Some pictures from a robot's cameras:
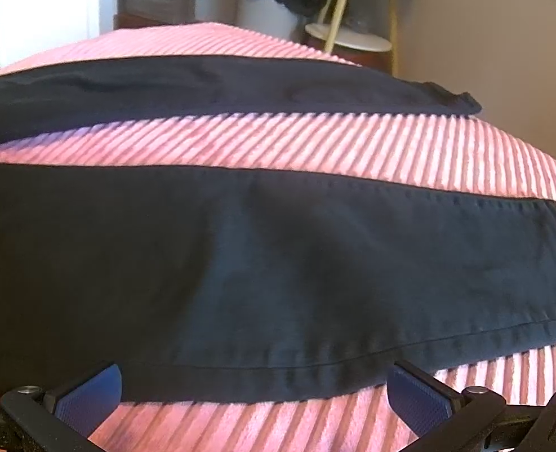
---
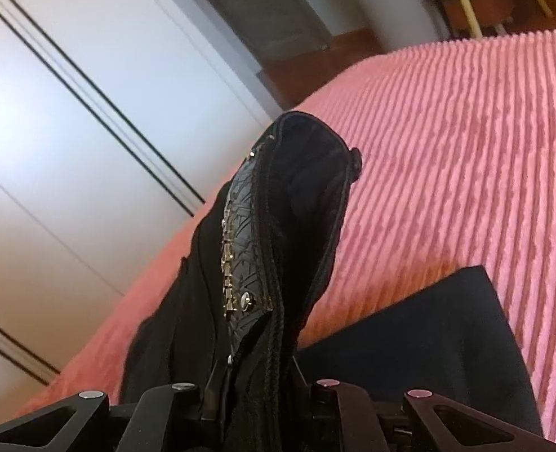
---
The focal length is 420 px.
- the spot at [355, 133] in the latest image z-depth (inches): 22
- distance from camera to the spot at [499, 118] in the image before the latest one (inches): 66
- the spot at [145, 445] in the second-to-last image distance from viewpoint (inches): 6
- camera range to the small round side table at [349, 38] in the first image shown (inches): 68
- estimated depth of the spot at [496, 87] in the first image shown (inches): 64
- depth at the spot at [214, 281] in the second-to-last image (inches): 9
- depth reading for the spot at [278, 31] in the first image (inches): 74
